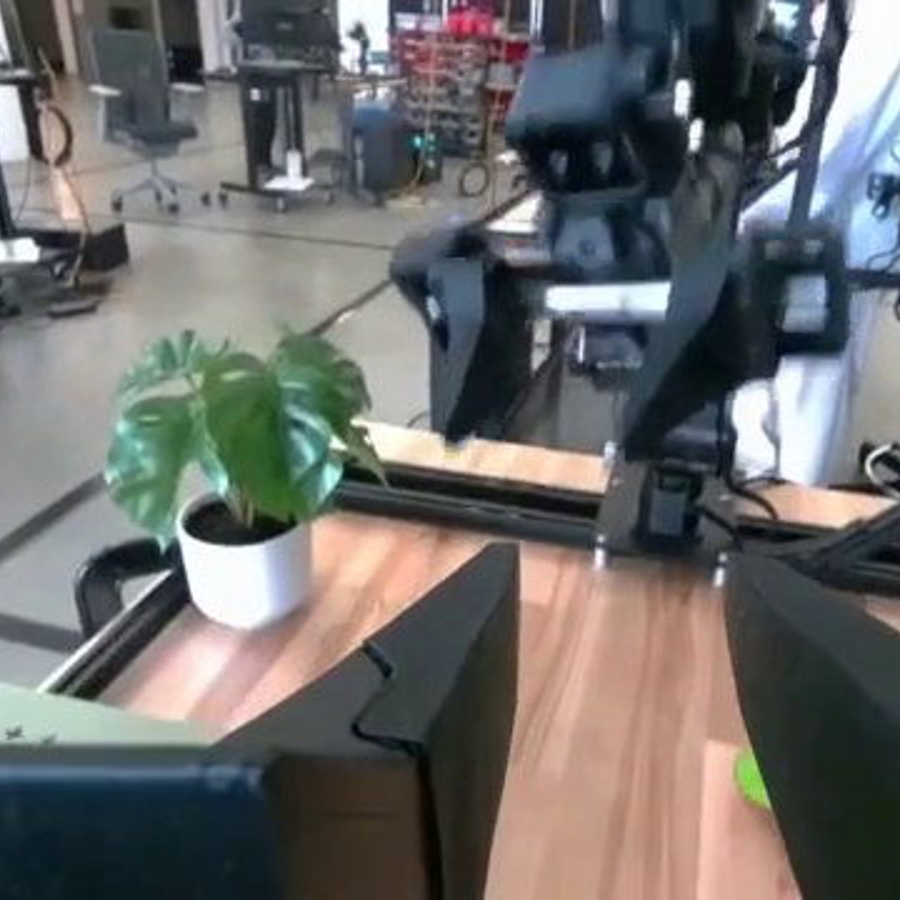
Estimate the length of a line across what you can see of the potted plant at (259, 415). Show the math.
Real size ~ 18.0 cm
Edges: (178, 544), (311, 335)
Size in pixels = sqrt((311 - 178)**2 + (544 - 335)**2) = 248 px
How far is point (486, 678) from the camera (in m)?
0.079
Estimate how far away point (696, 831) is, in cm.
47.8
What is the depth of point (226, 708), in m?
0.543
